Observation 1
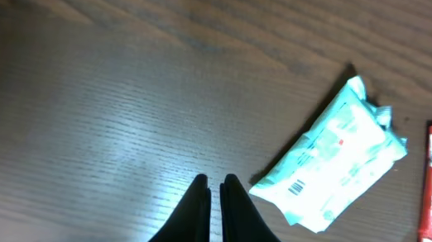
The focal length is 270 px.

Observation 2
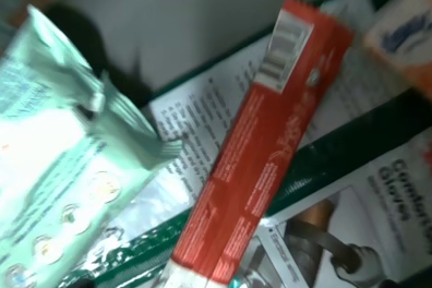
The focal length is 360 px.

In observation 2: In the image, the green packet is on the left.
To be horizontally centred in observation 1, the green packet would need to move left.
